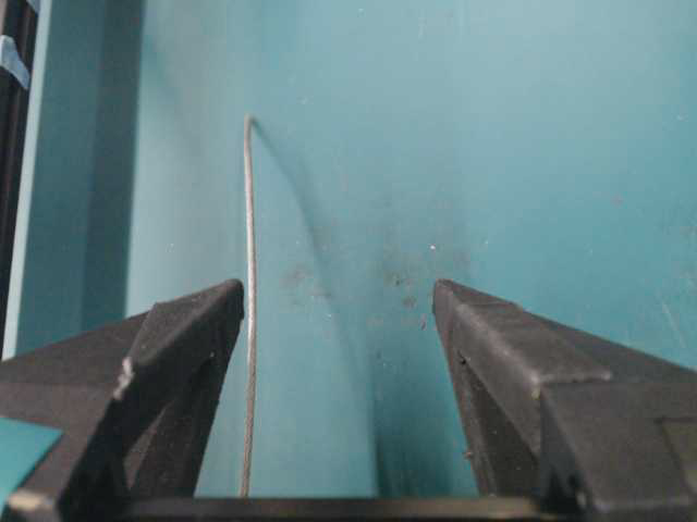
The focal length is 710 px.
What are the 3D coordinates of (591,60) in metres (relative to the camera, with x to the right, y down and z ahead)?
(0.079, -0.067, 0.224)

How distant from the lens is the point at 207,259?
213 millimetres

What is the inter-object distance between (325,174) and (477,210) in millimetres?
48

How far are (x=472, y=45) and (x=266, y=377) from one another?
0.124 meters

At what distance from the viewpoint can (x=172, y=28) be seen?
234mm

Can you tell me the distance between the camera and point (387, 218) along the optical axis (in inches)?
8.44

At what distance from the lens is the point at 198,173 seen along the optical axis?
220 millimetres

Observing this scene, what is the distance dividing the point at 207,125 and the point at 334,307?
0.235 ft

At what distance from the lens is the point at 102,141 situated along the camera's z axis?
0.735 ft

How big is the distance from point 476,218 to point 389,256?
2.9cm

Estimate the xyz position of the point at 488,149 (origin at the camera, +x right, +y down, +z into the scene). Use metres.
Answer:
(0.045, -0.038, 0.218)

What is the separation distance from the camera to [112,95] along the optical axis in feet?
0.748

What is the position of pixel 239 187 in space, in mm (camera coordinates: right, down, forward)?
(-32, -26, 219)

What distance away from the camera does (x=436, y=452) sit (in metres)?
0.196

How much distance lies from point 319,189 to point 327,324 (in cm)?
4.2

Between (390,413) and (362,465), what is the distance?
0.016 metres

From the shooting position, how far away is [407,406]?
0.656 ft

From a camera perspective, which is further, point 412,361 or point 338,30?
point 338,30

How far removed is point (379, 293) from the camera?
209mm

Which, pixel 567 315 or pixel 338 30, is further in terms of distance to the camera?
pixel 338 30
